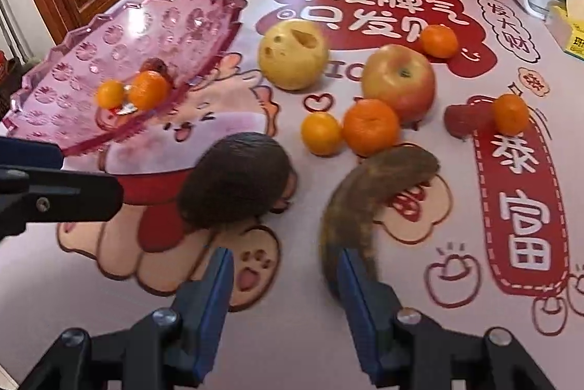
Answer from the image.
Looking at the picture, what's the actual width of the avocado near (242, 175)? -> 54 mm
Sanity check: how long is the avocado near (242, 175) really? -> 77 mm
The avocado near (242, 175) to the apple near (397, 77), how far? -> 147 mm
